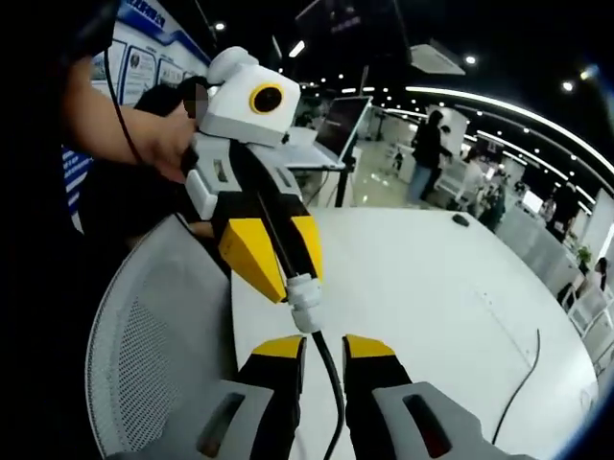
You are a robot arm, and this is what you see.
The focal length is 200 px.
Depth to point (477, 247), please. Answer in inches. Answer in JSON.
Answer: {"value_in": 24.7}
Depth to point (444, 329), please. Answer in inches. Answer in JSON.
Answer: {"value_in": 12.6}
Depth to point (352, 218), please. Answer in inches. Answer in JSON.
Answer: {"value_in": 25.1}
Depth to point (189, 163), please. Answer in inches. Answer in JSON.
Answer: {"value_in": 4.5}
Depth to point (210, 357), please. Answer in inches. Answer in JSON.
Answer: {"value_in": 8.8}
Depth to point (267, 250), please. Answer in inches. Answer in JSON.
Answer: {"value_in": 4.2}
